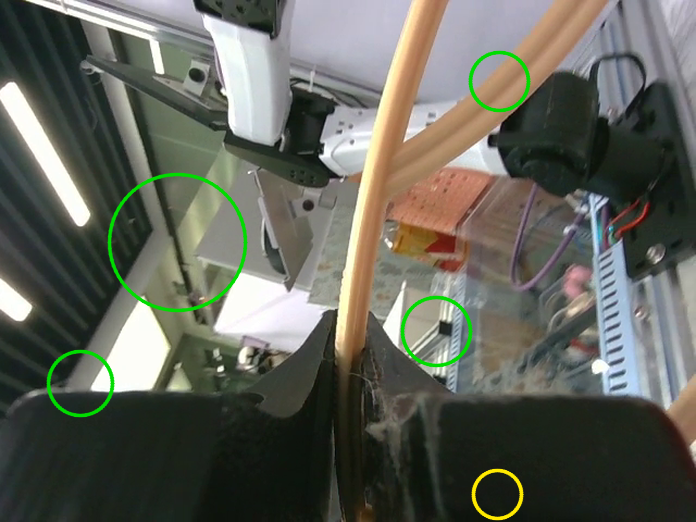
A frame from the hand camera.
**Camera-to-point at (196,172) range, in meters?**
3.90 m

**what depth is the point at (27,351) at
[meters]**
3.31 m

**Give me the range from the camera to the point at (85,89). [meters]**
2.93 m

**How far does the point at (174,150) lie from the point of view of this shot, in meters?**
3.70 m

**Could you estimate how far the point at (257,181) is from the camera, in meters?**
0.64 m

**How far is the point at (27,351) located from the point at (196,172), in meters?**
1.99 m

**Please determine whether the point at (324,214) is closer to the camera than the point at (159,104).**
Yes

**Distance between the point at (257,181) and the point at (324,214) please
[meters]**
2.07 m

